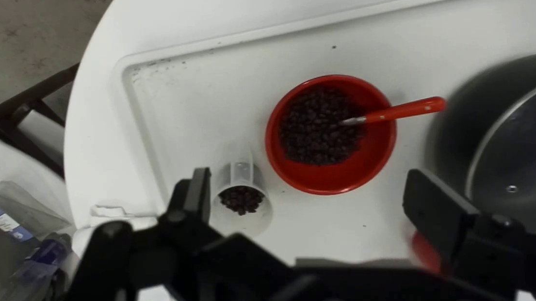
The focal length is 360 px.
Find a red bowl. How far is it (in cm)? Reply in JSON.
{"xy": [316, 179], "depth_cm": 49.3}
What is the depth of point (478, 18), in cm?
44.2
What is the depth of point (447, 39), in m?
0.451
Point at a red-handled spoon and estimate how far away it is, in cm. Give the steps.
Location: (406, 109)
Edge pixels: (340, 121), (446, 102)
Size in the image = √((446 − 340)² + (121 − 102)²) = 108 px
True size ≈ 12.3 cm
Depth = focal length × true size ÷ size in the image = 360 × 12.3 ÷ 108 = 41.0 cm
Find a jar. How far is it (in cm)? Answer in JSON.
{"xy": [241, 173], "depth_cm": 47.1}
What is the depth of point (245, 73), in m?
0.473
